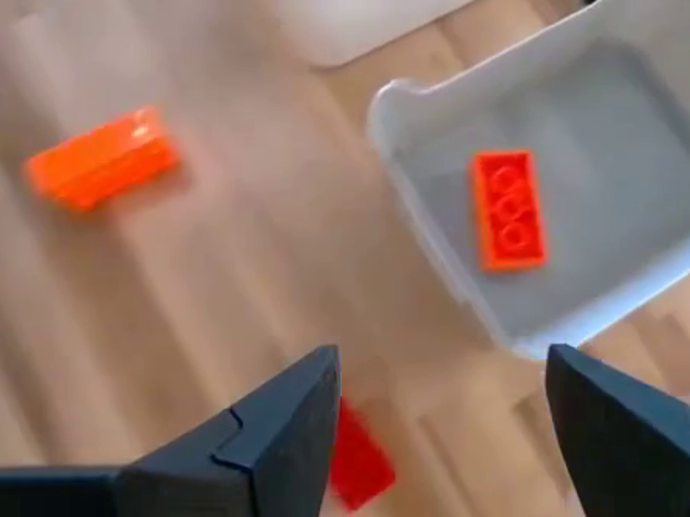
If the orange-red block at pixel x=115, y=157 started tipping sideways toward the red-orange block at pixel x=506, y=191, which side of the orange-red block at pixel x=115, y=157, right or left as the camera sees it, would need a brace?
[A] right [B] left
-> [A] right
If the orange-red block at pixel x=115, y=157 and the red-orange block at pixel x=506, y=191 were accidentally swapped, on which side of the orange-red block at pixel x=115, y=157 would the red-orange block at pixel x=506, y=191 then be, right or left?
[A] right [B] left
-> [B] left
